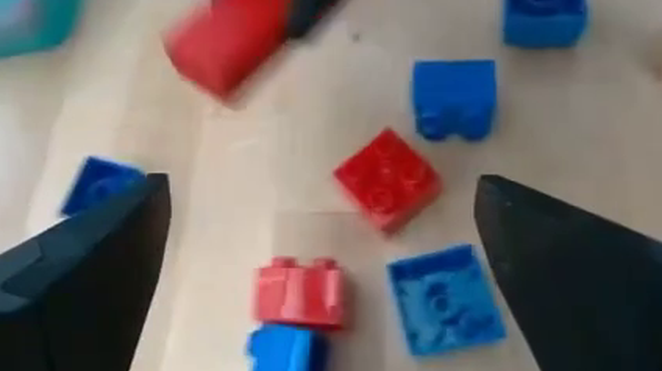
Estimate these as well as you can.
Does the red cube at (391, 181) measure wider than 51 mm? No.
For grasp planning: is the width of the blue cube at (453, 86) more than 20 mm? Yes.
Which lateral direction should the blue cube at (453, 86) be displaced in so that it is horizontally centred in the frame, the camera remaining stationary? Left.
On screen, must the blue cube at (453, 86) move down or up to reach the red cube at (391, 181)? Down.
